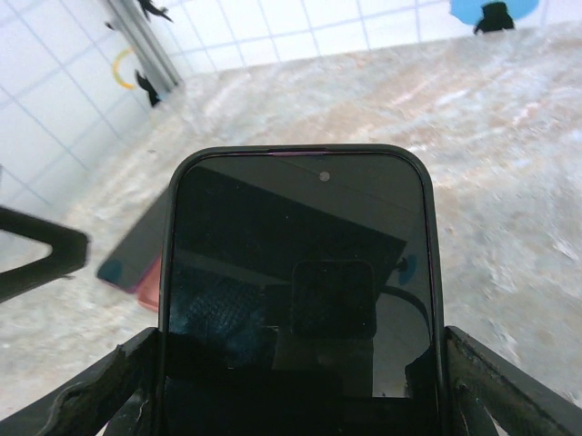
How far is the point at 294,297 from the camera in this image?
0.089 metres

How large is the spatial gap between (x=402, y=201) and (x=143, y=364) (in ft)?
0.247

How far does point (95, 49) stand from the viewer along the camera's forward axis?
1.970ft

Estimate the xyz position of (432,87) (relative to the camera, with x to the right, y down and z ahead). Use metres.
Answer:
(0.142, -0.135, 0.365)

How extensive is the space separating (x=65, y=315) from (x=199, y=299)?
1.049 feet

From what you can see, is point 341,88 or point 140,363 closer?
point 140,363

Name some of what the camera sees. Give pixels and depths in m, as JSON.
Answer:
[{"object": "cased phone", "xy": [296, 262], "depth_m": 0.091}]

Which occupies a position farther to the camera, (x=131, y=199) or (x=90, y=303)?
(x=131, y=199)

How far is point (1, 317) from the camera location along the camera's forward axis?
0.371 m

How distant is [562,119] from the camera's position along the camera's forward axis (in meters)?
0.274

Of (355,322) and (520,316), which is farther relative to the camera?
(520,316)

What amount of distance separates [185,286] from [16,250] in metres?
0.501

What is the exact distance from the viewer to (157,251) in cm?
33.3

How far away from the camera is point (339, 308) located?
0.287 ft

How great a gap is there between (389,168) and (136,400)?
3.34 inches

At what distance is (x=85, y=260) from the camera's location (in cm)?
15.4

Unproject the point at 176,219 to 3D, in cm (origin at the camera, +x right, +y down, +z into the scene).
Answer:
(-3.2, 0.0, 9.7)

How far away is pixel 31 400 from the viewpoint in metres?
0.281
